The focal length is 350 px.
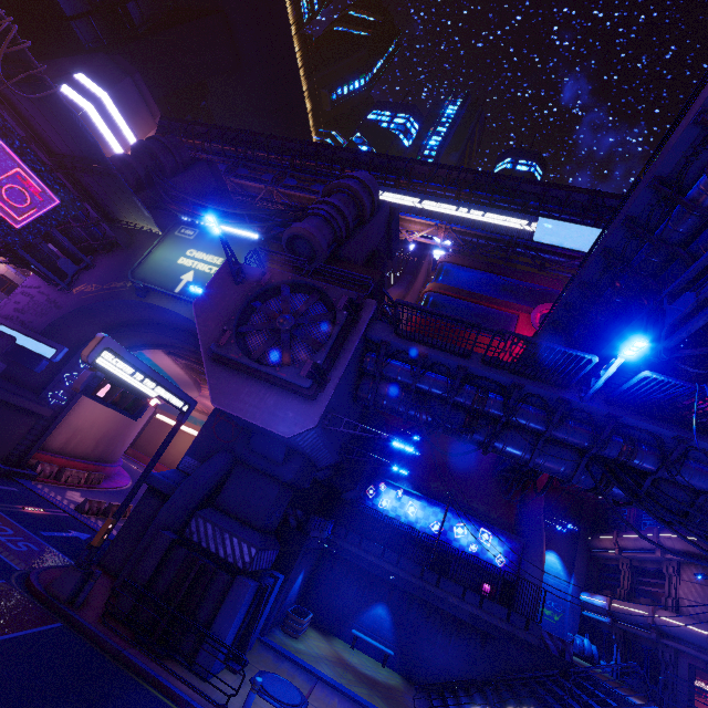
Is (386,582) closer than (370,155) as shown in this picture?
Yes

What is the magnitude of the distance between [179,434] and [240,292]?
57.2m

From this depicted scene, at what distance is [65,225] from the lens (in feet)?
73.2

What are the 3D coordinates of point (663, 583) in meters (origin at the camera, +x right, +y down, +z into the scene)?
(20.23, 15.02, 23.16)

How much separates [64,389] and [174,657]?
20936mm

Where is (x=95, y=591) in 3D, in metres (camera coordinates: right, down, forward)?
(-9.25, 8.50, 12.68)

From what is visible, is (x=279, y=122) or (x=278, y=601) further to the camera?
(x=279, y=122)

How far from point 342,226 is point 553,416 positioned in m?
14.6

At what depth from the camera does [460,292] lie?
129 feet

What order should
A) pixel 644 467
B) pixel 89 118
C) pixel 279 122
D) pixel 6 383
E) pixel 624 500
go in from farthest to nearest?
pixel 279 122
pixel 89 118
pixel 6 383
pixel 624 500
pixel 644 467

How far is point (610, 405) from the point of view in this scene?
11688 mm

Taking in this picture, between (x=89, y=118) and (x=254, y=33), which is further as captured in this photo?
(x=254, y=33)

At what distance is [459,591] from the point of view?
67.2 feet

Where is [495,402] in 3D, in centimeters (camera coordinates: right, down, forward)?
(526, 180, 1321)

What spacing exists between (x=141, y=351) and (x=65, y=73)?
126 ft

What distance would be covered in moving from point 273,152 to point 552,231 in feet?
131

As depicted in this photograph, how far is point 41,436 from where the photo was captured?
23500 mm

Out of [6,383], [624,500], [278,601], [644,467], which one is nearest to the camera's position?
[644,467]

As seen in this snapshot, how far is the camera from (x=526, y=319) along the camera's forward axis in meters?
36.7

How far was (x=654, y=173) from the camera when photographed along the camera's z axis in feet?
36.2

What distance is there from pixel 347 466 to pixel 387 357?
10556 mm

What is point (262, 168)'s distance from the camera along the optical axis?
2014 inches

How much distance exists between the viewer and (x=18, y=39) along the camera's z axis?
13.3 m
